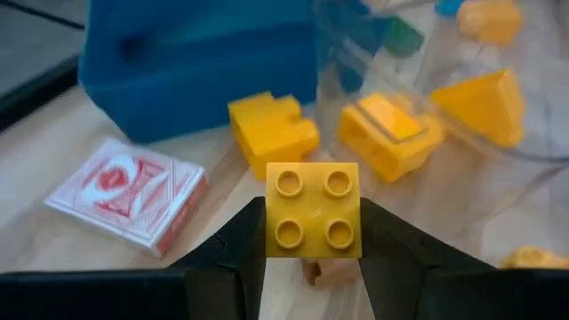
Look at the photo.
From the viewpoint of this photo, the spot at <409, 260> is 6.4 centimetres away.
Of the spot at <319, 115> and the spot at <468, 242>, the one nearer the lens is the spot at <468, 242>.
From the viewpoint of this photo, the spot at <285, 207> is 9.8 centimetres away.
The distance from the camera to the spot at <230, 71> comes out to 22.5 centimetres.
The direct distance between the spot at <319, 115> and the spot at <468, 242> works out to 15.9 centimetres.
The camera depth at the spot at <356, 31> is 24.3 centimetres.
In camera coordinates, the spot at <361, 126> has a depth of 22.2 centimetres.
